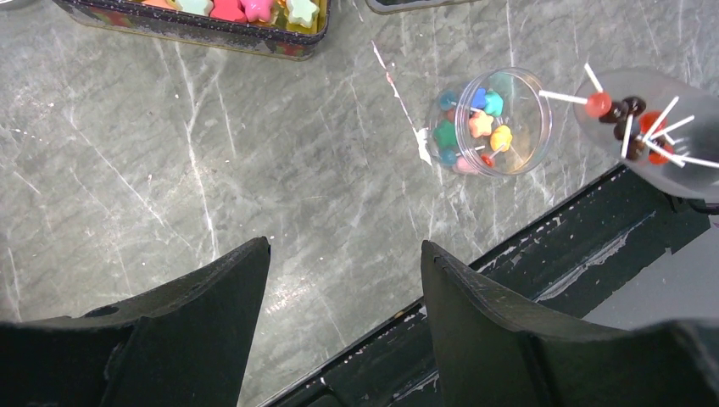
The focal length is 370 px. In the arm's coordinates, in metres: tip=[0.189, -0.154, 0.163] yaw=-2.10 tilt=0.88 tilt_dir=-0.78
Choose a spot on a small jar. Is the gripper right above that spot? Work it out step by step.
Small jar: pixel (490, 114)
Where the gripper would land: (296, 218)
Offset right in the image ≈ 0.167 m
Offset up in the image ≈ 0.092 m
Image right, in the arm's axes = (cos(yaw), sin(yaw)) = (cos(-2.10), sin(-2.10)) = (-0.505, -0.863)
Image up, in the arm's axes = (-sin(yaw), cos(yaw)) = (0.863, -0.505)
Move = offset right × image right + offset up × image up = 0.167 × (-0.505, -0.863) + 0.092 × (0.863, -0.505) = (-0.005, -0.191) m
New position = tip + move = (0.189, -0.154) + (-0.005, -0.191) = (0.184, -0.345) m
Distance to move = √((-0.005)² + (-0.191)²) = 0.191 m
Lined up (within 0.02 m)? 0.191 ≥ 0.02, so no
